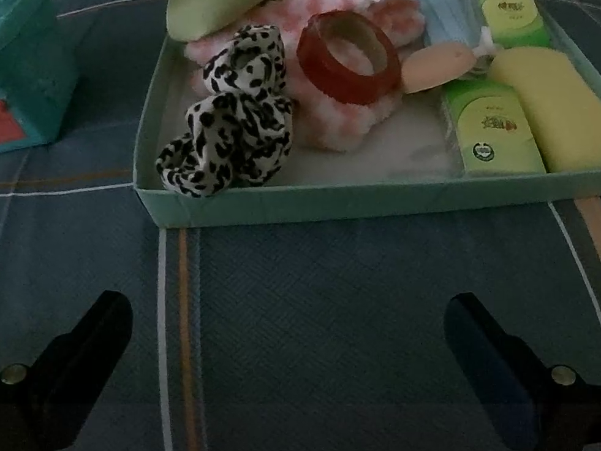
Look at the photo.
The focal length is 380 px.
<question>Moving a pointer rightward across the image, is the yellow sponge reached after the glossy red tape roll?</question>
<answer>yes</answer>
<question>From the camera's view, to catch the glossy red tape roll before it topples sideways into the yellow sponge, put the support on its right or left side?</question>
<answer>right</answer>
